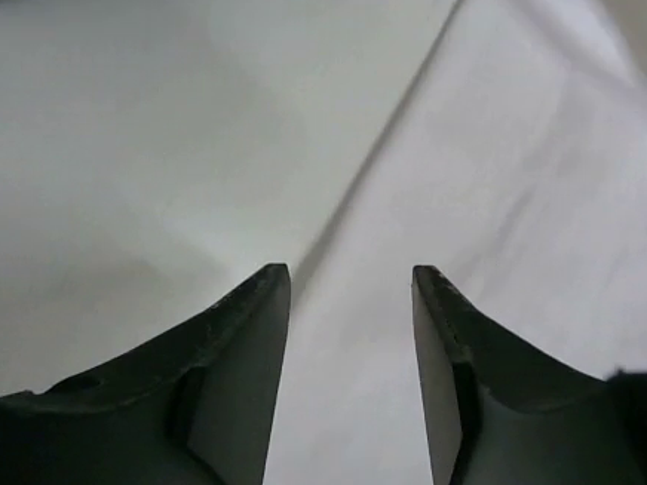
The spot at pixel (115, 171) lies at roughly 7.6 inches from the camera.
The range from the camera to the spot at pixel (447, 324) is 3.9 inches.
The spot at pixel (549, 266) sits 11.6 inches from the camera.
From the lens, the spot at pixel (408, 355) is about 9.8 inches away.
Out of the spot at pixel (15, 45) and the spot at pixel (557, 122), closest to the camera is the spot at pixel (15, 45).
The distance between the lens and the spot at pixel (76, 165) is 7.4 inches.
